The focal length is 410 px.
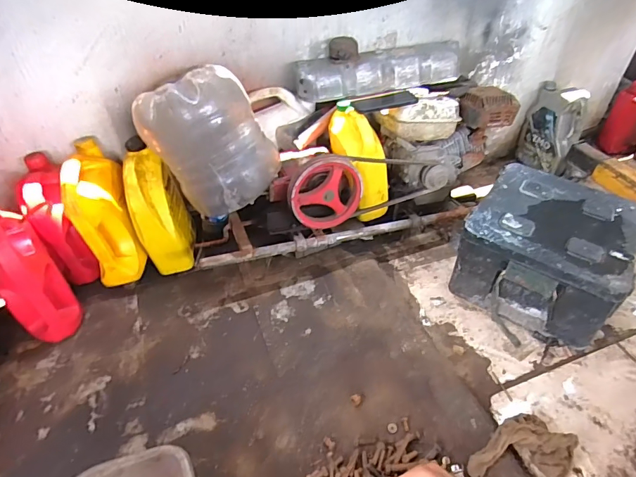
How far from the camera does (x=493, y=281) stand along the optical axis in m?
0.989

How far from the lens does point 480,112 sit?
105.5 cm

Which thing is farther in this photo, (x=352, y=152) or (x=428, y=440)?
(x=352, y=152)

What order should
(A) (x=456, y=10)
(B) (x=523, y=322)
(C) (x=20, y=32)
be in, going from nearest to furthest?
(C) (x=20, y=32) < (B) (x=523, y=322) < (A) (x=456, y=10)

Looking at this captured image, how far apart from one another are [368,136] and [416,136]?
0.560 feet

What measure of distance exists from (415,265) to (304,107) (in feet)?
1.784

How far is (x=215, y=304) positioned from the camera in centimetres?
107.7

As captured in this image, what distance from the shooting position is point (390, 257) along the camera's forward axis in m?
1.199

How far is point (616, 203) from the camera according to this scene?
1007 millimetres

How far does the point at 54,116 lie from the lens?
1.008m

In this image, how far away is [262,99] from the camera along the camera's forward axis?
3.596 feet

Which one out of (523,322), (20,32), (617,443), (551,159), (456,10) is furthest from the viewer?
(551,159)

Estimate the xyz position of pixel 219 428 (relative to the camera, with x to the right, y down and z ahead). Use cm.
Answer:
(-19.3, 37.7, 83.6)

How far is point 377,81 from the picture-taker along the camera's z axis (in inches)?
42.55

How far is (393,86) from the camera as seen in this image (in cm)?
109.3

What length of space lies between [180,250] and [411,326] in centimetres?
62.1

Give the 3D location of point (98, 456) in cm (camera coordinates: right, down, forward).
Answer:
(-41.2, 41.4, 82.3)

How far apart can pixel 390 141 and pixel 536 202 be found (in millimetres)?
435

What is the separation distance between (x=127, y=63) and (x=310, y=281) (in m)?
0.677

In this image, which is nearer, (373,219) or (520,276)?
(520,276)

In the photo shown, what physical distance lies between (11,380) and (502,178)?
127.1 cm

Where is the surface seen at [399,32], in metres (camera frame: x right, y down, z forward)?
(0.230, -0.580, 1.130)

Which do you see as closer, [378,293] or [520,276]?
[520,276]
